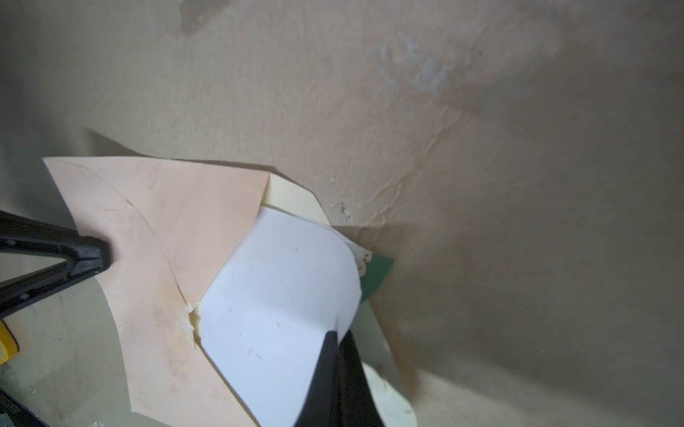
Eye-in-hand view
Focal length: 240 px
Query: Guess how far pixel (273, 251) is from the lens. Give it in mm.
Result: Approx. 99 millimeters.
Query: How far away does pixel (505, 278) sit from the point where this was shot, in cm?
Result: Approx. 7.5 centimeters.
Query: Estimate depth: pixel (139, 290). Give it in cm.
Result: Approx. 13.9 centimeters.
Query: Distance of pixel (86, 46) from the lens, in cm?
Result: Approx. 10.7 centimeters.
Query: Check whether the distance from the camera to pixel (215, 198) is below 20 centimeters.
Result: Yes.
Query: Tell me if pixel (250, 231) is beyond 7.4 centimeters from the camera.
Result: Yes.
